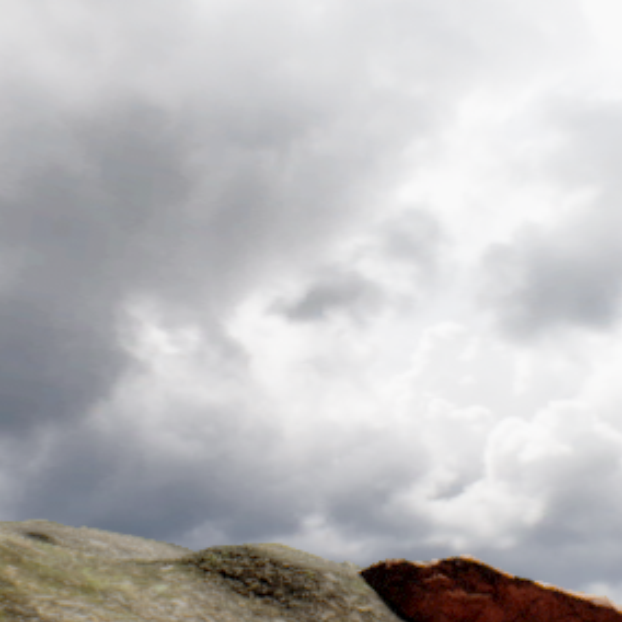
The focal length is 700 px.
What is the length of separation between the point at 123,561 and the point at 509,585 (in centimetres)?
3382

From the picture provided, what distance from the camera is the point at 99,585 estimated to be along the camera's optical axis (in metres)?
52.8

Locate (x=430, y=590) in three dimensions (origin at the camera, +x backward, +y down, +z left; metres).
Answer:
(-63.65, 24.24, -10.46)

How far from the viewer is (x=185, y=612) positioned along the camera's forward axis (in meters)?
50.8

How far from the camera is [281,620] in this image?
53014 millimetres

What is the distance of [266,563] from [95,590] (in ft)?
54.2

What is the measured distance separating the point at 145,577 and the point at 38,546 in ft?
35.6

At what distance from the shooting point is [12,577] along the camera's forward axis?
4913cm

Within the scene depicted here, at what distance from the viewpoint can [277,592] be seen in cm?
5767

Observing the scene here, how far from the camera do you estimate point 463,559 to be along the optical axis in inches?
2544

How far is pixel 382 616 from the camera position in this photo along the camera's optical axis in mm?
59420

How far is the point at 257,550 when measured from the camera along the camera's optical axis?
68.5 meters

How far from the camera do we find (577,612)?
6095 centimetres

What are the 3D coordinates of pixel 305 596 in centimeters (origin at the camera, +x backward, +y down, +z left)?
(-5737, 2235, 43)

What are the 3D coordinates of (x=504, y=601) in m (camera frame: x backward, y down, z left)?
(-61.13, 24.17, -16.29)
